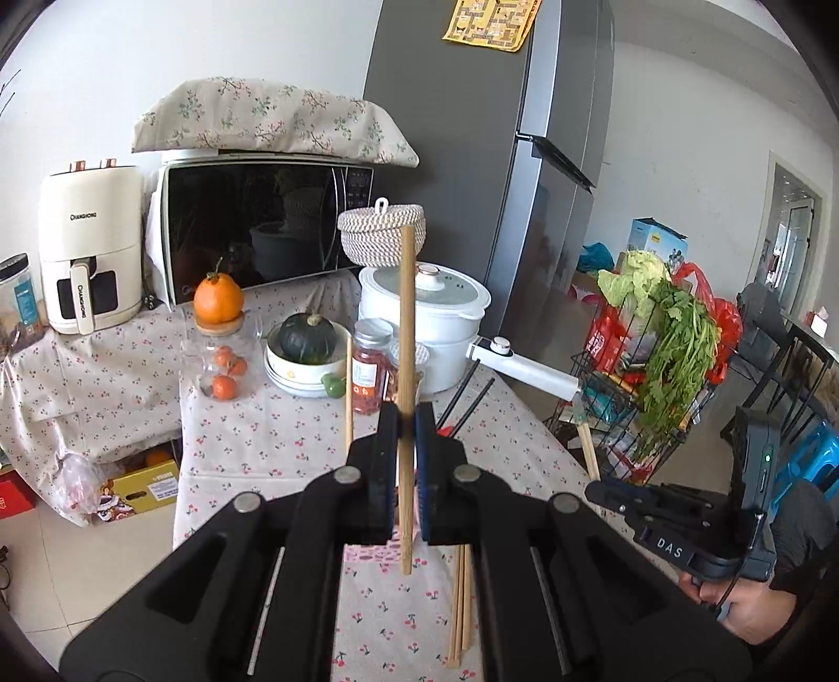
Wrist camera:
Prompt: How far is the dark squash at pixel (307,337) from me, looking through this camera (inches)?
Response: Around 19.6 inches

Prompt: Would the dark squash at pixel (307,337) go between two walls 6.5 inches apart? (yes/no)
Response: Yes

Prompt: Find the distance between the microwave and the camera. (in inches)
Response: Around 20.4 inches

